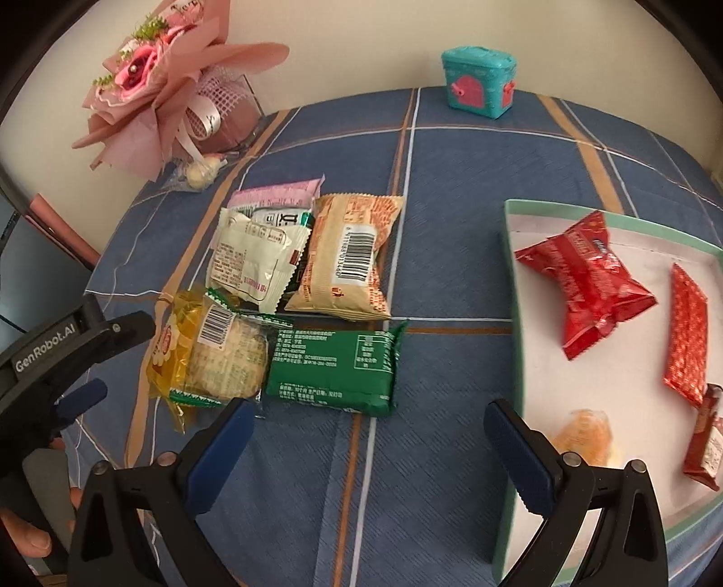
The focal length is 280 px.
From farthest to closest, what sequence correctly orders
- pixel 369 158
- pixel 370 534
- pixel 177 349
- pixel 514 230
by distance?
pixel 369 158
pixel 514 230
pixel 177 349
pixel 370 534

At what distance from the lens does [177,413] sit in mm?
151

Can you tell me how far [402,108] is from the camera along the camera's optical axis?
0.938ft

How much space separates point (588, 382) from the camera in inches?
4.91

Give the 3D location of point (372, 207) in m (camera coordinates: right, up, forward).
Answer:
(0.004, 0.072, 0.171)

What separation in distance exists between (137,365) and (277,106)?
18.13 inches

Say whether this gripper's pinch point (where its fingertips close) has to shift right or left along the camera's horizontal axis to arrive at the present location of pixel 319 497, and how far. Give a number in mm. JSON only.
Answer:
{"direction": "left", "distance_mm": 29}

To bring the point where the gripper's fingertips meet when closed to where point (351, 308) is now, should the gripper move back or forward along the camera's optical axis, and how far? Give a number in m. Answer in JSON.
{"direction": "forward", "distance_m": 0.031}

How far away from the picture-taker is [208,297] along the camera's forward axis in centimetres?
15.9

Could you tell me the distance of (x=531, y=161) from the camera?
20.2cm

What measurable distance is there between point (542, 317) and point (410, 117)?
0.28m

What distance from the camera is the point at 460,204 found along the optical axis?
198mm

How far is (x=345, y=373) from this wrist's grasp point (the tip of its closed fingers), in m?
0.02

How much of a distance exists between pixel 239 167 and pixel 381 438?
0.37m

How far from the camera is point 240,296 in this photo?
175 mm

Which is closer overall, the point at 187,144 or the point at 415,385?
the point at 415,385

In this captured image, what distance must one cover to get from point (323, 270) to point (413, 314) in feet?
0.20

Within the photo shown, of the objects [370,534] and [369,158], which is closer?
[370,534]

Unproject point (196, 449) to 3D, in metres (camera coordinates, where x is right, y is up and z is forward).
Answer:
(-0.052, -0.041, 0.067)

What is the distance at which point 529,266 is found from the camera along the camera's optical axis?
0.528ft

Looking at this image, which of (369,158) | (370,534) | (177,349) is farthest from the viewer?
(369,158)

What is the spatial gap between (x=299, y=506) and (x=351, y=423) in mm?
64

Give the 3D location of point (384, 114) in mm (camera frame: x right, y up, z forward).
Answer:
(24, 261, 286)

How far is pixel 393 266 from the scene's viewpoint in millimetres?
190

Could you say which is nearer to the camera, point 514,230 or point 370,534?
point 370,534

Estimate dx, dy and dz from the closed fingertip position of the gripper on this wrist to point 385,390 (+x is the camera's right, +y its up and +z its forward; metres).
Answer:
(0.009, 0.000, 0.007)

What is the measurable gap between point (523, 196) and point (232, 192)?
312 millimetres
